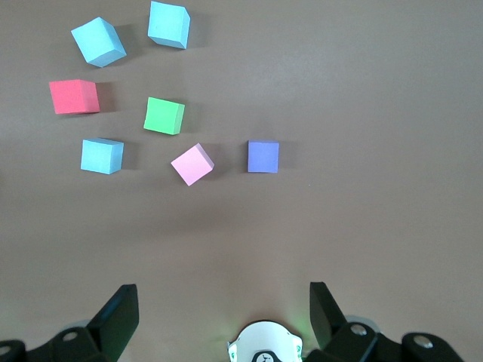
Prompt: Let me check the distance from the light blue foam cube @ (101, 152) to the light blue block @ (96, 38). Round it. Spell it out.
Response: Eight inches

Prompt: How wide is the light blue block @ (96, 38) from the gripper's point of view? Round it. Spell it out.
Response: Three inches

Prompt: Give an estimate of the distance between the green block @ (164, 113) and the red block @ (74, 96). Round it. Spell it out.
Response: Seven inches

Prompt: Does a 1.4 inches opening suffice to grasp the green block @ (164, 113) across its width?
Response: No

